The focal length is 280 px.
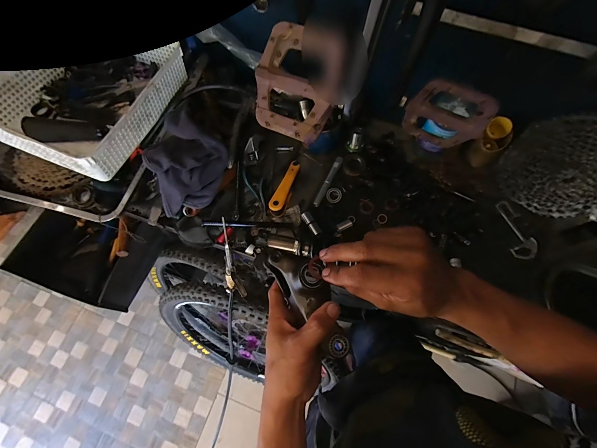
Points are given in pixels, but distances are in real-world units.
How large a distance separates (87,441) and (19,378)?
451mm

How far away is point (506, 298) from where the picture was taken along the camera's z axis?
11.86 inches

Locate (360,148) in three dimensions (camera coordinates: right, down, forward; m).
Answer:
(0.141, -0.171, 0.635)

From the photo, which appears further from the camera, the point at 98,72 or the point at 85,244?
the point at 85,244

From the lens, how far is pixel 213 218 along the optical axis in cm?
56.6

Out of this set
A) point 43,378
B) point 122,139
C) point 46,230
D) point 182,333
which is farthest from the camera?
point 43,378

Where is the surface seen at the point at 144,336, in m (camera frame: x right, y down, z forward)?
(-0.729, 0.536, 1.323)

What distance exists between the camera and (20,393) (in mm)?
1248

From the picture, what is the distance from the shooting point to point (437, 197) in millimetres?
591

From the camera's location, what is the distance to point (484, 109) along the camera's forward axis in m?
0.333

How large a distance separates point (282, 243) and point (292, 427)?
0.293 m

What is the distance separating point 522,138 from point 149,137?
754 mm

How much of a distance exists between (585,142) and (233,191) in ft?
2.150

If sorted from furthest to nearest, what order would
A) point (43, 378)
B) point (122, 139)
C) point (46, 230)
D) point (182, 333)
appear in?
point (43, 378)
point (182, 333)
point (46, 230)
point (122, 139)

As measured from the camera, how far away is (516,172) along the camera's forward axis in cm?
56.5

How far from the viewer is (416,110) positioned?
36.7 centimetres

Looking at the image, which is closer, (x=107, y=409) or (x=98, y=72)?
(x=98, y=72)

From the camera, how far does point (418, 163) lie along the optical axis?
2.084 feet

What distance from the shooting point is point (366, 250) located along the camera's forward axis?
0.265 meters

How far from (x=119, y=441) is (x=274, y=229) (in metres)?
1.280

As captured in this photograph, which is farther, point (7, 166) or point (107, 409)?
point (107, 409)

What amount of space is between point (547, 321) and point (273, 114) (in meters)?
0.380

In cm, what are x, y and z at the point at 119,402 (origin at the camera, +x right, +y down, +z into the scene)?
(-78.6, 78.6, 122.5)
